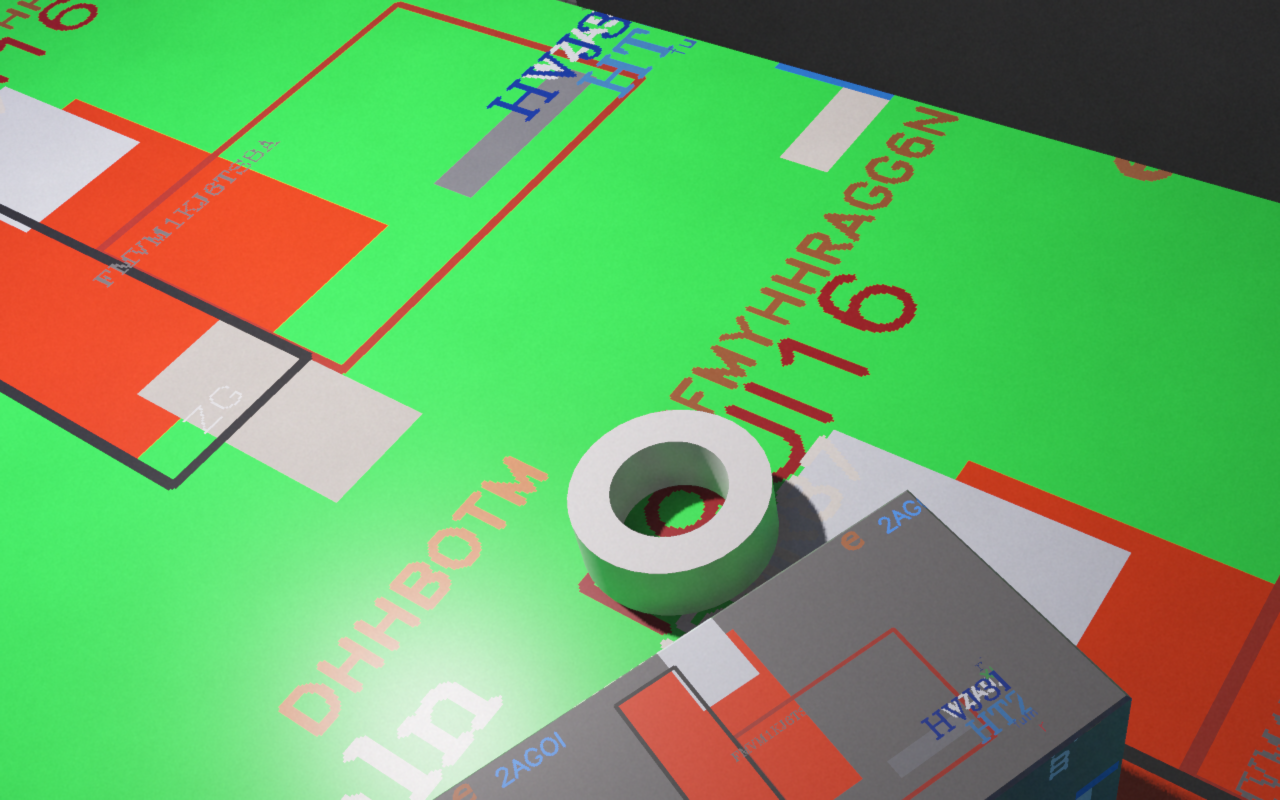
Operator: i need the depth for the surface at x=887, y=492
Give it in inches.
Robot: 15.9 inches
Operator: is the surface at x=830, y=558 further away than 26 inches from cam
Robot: nope
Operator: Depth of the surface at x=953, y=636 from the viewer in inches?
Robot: 11.4 inches
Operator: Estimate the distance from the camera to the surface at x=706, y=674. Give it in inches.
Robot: 11.6 inches
